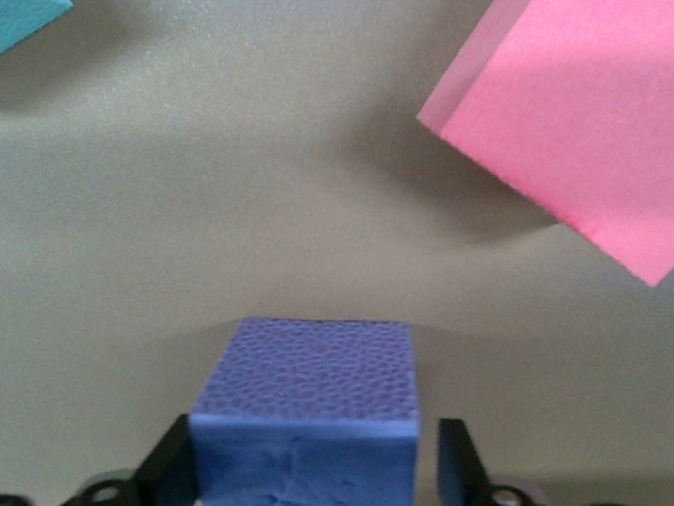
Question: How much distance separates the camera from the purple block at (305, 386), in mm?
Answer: I'd say 148 millimetres.

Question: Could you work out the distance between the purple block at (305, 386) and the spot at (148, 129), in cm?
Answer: Close to 10 centimetres.

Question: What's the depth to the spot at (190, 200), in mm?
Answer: It's about 178 millimetres away.

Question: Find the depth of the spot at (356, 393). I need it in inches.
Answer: Roughly 6 inches from the viewpoint.

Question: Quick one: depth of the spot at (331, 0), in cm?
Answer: 16 centimetres.

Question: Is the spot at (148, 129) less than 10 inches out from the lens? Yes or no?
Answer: Yes.

